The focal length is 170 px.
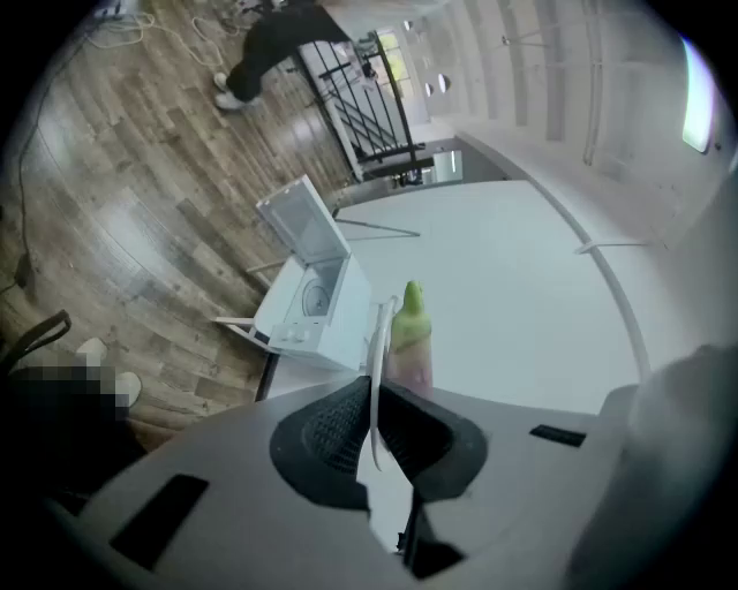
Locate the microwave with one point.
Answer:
(314, 314)

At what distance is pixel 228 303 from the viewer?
0.786 m

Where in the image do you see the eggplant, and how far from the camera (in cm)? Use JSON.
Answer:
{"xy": [411, 328], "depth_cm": 11.0}

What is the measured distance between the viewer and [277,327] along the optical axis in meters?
0.590

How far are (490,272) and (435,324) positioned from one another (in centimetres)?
44.0

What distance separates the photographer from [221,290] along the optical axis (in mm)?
753

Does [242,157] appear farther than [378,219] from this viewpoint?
No

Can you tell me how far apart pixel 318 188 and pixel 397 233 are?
3.541ft

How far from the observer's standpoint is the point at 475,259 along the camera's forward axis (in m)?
0.915

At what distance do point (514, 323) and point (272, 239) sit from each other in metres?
1.505

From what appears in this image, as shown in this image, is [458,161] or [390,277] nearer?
[390,277]

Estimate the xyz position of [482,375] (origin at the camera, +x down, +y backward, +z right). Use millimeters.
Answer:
(327, -596, 451)

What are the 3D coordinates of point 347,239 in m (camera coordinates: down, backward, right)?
(-0.465, -1.417, -0.194)

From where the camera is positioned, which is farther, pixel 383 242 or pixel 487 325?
pixel 383 242

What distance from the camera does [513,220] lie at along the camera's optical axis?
0.990 meters

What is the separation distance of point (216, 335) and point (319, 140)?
90.67 inches

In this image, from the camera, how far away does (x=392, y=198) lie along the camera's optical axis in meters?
1.622

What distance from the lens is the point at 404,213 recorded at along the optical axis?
139.8 centimetres

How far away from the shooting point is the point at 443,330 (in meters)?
0.759
